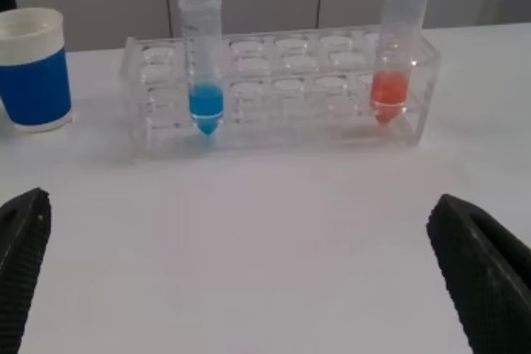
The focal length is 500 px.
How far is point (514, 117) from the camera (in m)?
0.428
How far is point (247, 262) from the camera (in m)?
0.320
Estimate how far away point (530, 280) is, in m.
0.090
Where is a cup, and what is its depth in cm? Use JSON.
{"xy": [19, 74], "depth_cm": 41.8}
